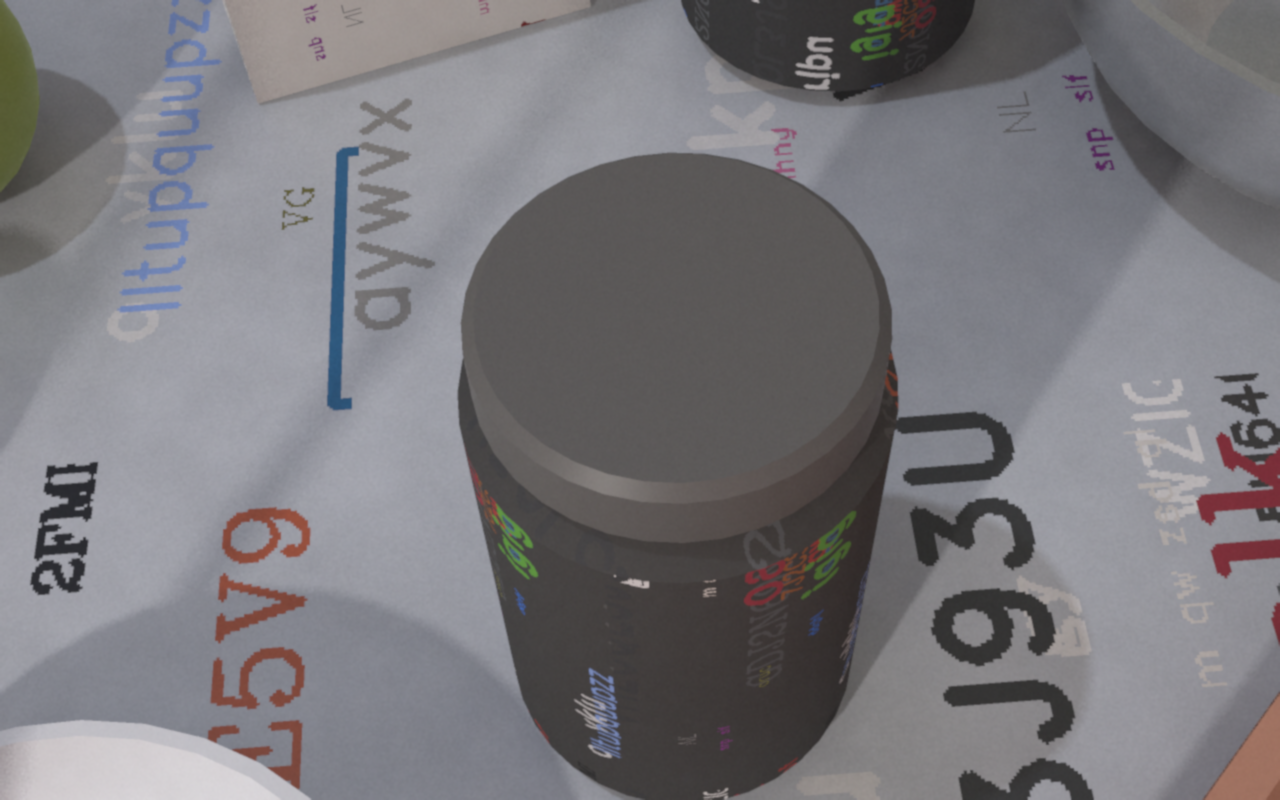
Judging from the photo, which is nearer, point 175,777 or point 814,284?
point 814,284

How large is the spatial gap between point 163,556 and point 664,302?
0.527ft

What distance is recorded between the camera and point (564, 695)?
0.285m

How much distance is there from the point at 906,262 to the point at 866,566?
12.9 cm

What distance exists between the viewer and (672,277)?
23.8 cm

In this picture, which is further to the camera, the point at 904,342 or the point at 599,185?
the point at 904,342

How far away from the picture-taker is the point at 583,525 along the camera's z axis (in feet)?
0.771

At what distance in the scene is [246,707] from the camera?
1.084 ft

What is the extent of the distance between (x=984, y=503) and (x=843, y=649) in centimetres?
7.4

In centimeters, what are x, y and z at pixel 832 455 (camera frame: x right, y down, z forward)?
(2.6, 0.8, 22.6)

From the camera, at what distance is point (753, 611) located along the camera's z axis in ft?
0.807

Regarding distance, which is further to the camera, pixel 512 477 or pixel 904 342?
pixel 904 342

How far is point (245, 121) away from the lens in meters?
0.416

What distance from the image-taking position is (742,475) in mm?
220

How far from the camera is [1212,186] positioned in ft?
1.298

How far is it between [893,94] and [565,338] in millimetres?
207

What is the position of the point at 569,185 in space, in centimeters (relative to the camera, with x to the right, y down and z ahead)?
(-1.1, -3.2, 24.8)
